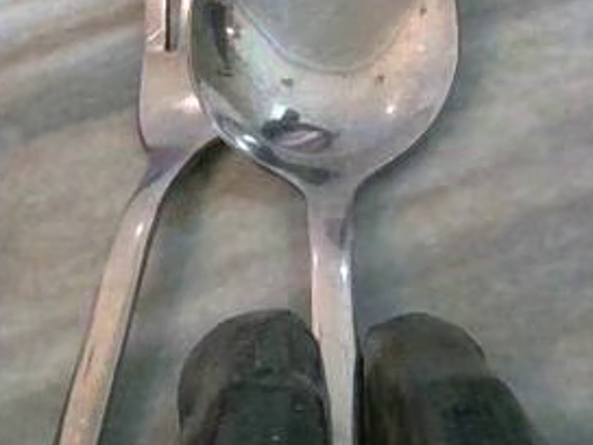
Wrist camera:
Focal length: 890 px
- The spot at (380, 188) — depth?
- 12.4 centimeters
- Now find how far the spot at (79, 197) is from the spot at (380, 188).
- 4.5 centimeters
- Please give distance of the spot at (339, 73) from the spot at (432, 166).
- 1.9 centimeters
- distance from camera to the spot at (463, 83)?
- 12.8 centimeters
